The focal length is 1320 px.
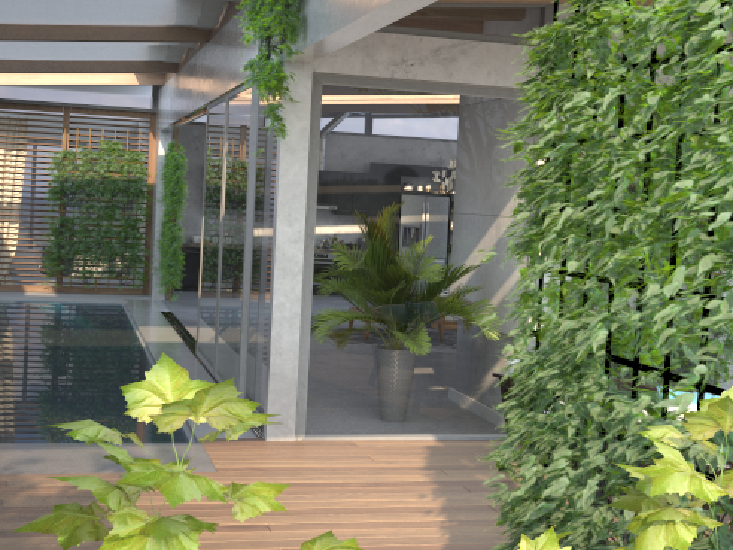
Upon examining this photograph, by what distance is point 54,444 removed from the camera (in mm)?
9154

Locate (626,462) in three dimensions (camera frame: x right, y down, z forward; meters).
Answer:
(0.68, 0.49, 3.42)

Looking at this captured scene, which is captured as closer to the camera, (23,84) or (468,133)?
(468,133)

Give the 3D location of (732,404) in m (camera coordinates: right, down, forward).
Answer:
(0.61, 0.22, 2.16)

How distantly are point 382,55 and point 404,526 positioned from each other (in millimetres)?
3784

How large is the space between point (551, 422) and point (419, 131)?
5.69 meters

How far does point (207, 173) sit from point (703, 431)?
1230 cm

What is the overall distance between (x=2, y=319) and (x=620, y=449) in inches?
611

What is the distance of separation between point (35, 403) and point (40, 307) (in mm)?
9024

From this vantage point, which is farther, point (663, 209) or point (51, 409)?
point (51, 409)

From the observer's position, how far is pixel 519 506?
435cm

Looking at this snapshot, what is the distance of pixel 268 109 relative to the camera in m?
9.08

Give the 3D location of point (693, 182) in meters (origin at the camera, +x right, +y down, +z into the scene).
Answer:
(0.81, -0.23, 3.23)

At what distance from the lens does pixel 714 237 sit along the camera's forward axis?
10.6ft

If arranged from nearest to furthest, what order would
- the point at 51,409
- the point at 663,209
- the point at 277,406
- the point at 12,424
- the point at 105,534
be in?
the point at 105,534 → the point at 663,209 → the point at 277,406 → the point at 12,424 → the point at 51,409

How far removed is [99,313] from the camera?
1961 cm

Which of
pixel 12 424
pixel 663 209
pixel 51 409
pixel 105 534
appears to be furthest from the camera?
pixel 51 409

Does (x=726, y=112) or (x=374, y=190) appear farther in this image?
(x=374, y=190)

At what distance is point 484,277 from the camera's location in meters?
9.90

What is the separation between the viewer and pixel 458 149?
979 cm

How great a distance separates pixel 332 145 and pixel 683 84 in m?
6.38

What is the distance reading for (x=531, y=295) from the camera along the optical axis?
14.9 feet

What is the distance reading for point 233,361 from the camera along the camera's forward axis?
1159 centimetres
